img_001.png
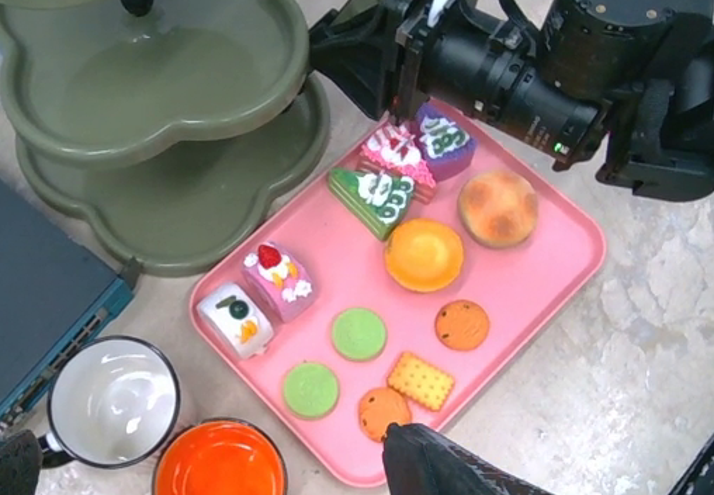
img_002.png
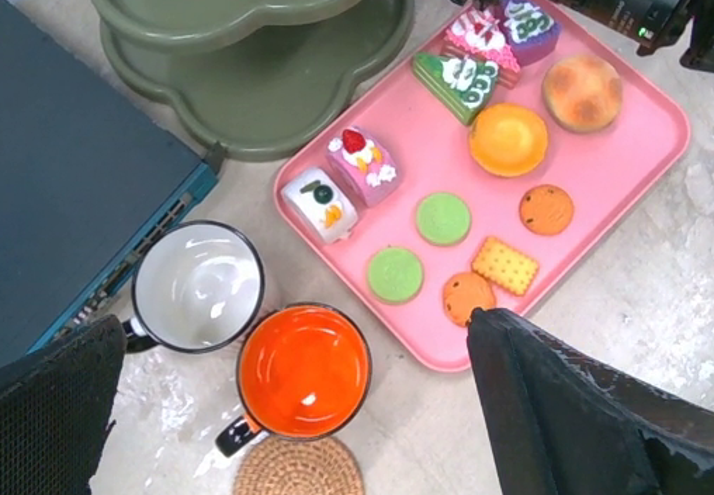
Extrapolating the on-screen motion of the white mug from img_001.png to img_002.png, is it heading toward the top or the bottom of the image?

the top

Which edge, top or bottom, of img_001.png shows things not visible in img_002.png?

top

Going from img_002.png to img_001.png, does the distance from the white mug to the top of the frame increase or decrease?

increase

